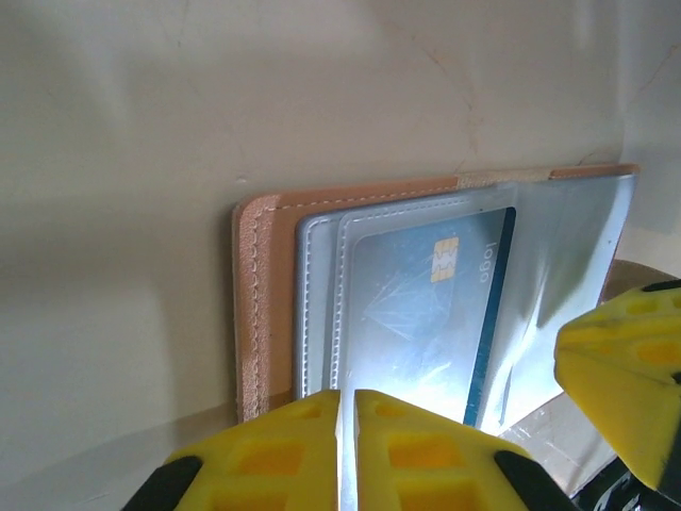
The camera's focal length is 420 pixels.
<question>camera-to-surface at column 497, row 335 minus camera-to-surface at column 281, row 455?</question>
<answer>approx. 7.0 centimeters</answer>
